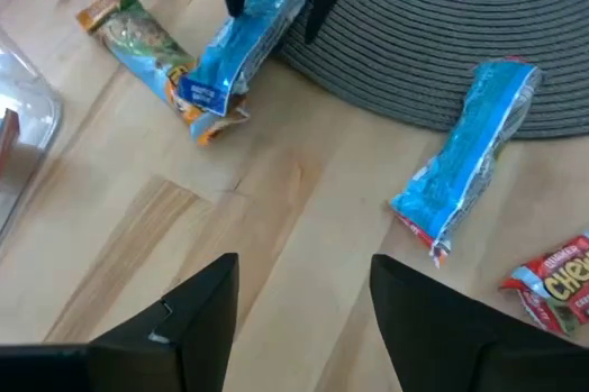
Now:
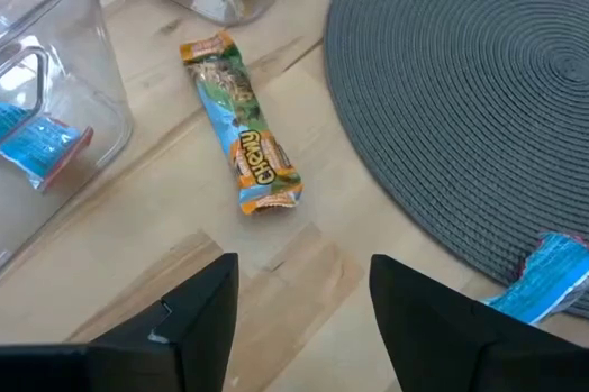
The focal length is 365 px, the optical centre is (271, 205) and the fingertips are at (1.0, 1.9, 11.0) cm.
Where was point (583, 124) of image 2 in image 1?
out of view
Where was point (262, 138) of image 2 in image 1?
[190, 68]
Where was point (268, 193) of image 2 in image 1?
[217, 118]
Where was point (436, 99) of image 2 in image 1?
out of view
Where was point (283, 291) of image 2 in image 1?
[249, 206]
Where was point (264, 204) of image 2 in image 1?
[216, 128]
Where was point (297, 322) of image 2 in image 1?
[268, 232]
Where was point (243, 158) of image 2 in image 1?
[180, 95]
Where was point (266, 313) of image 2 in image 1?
[239, 232]
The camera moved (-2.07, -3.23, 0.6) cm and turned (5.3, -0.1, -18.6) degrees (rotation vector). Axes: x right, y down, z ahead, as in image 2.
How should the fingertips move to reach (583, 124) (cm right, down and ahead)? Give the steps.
Match in image 1: out of view, so can't triangulate
Estimated depth ≈ 25.1 cm
Right of the camera ≈ 21.8 cm
Down from the camera ≈ -5.7 cm
Offset = (right, down, depth) - fingertips = (21.8, -5.7, 25.1) - (1.0, 1.9, 11.0) = (20.8, -7.6, 14.1) cm
Between the fingers? no
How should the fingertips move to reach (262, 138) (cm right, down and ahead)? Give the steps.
Match in image 1: (190, 68)
Lens distortion: small
Corrected for the turn = (190, 68) rotated by (-5.3, 0.1, 18.6) degrees = (234, 87)
Disparity in y = 87 - 138 = -51 px
Pixels from centre = 87 - 205 = -118 px
Depth = (focal length × move down - pixels from centre × move ahead) / disparity = (365 × (-3.23) - (-118) × 0.6) / (-51) = (-1178.95 - (-70.8)) / (-51) = -1108.15 / (-51) = 21.7 cm
Right of the camera = (x - centre x) × depth / focal length = (262 - 271) × 21.7 / 365 = -0.5 cm
Down from the camera = (y - centre y) × depth / focal length = (138 - 205) × 21.7 / 365 = -4.0 cm
Offset = (right, down, depth) - fingertips = (-0.5, -4.0, 21.7) - (1.0, 1.9, 11.0) = (-1.5, -5.9, 10.7) cm
Between the fingers? no
